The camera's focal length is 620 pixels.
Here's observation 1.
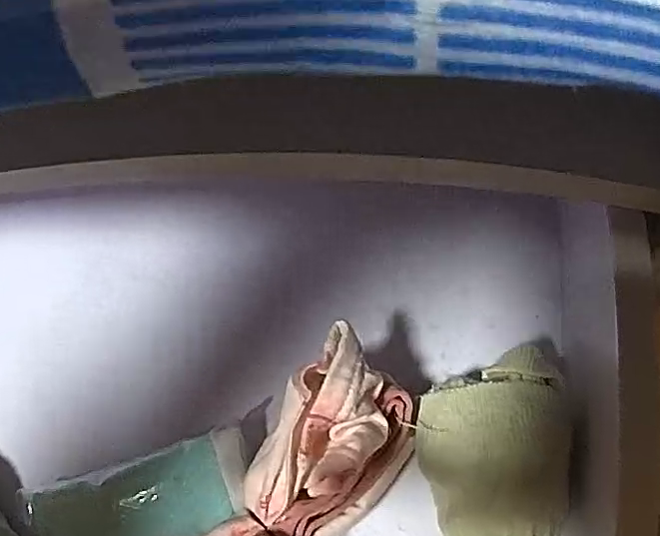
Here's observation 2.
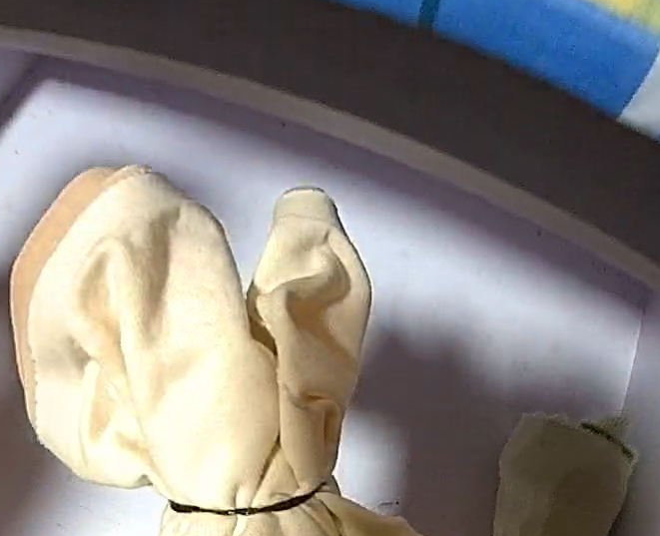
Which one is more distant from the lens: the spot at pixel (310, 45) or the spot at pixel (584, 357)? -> The spot at pixel (584, 357)
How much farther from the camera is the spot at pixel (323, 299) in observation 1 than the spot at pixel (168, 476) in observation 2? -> 7.4 inches
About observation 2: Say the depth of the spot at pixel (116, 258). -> 3.6 inches
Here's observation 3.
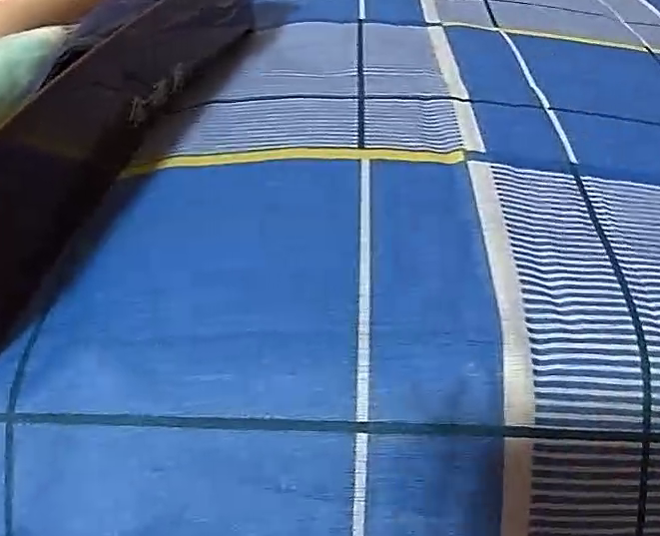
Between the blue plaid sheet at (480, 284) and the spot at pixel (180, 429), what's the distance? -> 3.5 inches
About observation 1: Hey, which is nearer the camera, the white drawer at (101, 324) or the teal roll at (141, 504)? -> The teal roll
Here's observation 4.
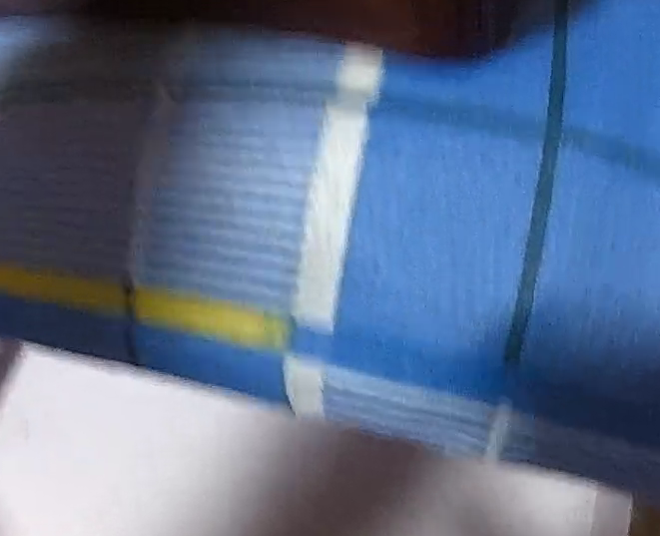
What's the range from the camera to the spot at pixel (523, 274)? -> 3.7 inches
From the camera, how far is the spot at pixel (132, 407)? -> 13.7 inches
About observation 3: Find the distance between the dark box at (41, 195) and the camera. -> 6.9 inches
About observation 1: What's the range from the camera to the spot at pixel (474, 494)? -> 8.0 inches
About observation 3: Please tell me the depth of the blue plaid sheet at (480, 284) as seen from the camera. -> 6.5 inches
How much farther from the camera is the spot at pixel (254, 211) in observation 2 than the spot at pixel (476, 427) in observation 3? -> 6.2 inches
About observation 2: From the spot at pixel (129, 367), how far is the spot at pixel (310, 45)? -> 6.4 inches
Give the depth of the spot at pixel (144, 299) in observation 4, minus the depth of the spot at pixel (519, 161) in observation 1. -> -2.4 inches
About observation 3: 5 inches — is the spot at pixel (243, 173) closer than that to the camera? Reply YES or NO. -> NO
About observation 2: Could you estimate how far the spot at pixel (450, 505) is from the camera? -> 9.7 inches
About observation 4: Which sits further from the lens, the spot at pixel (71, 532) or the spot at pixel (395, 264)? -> The spot at pixel (71, 532)
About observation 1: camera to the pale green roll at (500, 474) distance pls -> 7.9 inches
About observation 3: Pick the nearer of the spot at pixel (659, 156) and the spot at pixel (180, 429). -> The spot at pixel (180, 429)
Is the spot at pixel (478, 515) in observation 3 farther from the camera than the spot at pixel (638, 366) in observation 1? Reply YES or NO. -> NO
